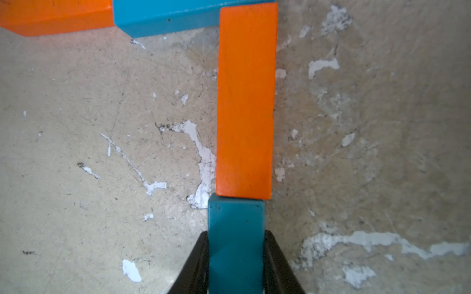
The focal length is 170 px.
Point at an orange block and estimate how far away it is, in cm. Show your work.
Location: (249, 23)
Edge pixels: (218, 99), (274, 101)
Apparent size = √((274 − 218)² + (101 − 99)²) = 56 px
Physical size ≈ 2.8 cm
Distance from the camera = focal length × physical size ÷ apparent size = 170 × 2.8 ÷ 56 = 8.5 cm
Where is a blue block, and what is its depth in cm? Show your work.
Location: (236, 215)
Edge pixels: (208, 243), (263, 243)
Apparent size = 263 − 208 = 55 px
Physical size ≈ 2.8 cm
Distance from the camera = focal length × physical size ÷ apparent size = 170 × 2.8 ÷ 55 = 8.7 cm
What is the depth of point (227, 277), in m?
0.085
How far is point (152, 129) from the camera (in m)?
0.108
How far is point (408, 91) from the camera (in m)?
0.083
